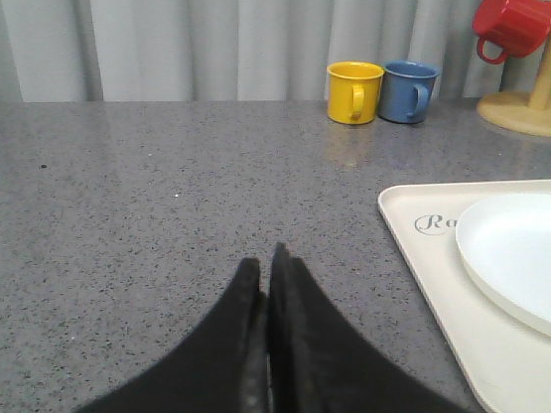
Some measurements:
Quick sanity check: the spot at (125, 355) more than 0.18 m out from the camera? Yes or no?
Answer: Yes.
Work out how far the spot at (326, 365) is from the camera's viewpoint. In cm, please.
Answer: 7.4 cm from the camera.
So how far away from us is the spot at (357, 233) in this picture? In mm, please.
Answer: Estimated at 443 mm.
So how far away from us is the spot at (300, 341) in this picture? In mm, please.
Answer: Close to 82 mm.
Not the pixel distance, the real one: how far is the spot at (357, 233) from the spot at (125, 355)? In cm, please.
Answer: I get 22.2 cm.
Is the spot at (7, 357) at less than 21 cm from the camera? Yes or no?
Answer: No.
